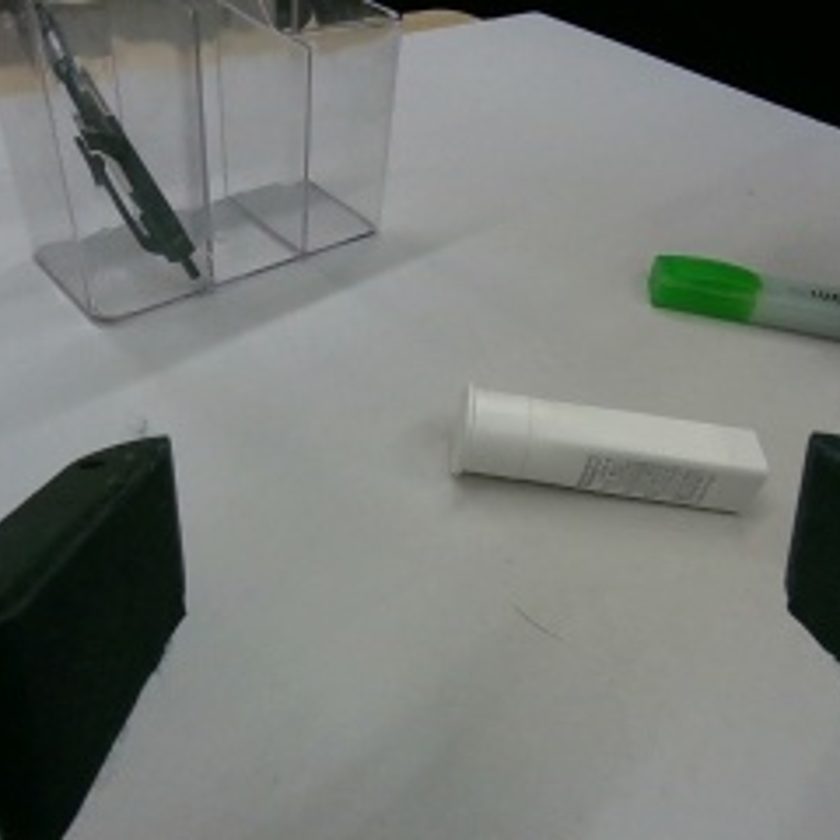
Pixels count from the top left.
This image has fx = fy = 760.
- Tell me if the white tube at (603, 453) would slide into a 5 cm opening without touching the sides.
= Yes.
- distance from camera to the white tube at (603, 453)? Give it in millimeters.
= 213
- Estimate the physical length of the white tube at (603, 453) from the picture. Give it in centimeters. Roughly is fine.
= 9
